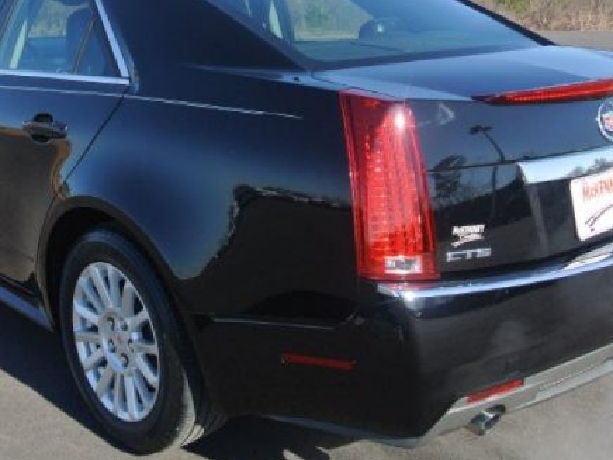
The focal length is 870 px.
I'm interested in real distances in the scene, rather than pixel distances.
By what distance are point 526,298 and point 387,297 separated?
1.32 ft

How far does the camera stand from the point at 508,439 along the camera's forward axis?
128 inches

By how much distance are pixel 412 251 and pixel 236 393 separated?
29.8 inches

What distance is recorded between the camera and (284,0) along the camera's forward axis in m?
3.32

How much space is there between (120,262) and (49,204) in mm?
481

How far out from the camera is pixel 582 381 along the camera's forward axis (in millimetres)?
2771

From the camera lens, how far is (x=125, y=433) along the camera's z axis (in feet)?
10.1

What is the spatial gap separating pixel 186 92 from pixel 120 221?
49 centimetres

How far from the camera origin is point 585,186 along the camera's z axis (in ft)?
8.70

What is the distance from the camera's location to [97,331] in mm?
3167

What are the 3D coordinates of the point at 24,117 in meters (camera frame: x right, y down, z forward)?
(-1.11, -0.44, 3.34)

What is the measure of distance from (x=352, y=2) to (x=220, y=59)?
0.91 m

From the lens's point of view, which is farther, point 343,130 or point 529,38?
point 529,38

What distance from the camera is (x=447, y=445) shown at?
3.21m

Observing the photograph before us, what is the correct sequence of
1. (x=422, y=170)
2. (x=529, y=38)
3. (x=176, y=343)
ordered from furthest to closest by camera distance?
(x=529, y=38) → (x=176, y=343) → (x=422, y=170)

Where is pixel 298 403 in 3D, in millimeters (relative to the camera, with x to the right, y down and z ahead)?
(-25, 501, 2583)

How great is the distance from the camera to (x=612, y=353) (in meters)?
2.79

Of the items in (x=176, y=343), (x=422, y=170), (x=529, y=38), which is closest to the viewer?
(x=422, y=170)

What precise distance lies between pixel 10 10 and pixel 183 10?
1.18 meters

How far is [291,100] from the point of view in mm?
2470

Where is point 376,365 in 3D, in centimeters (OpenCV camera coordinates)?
(18, 35, 236)

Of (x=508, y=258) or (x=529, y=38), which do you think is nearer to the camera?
(x=508, y=258)

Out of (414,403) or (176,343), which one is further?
(176,343)
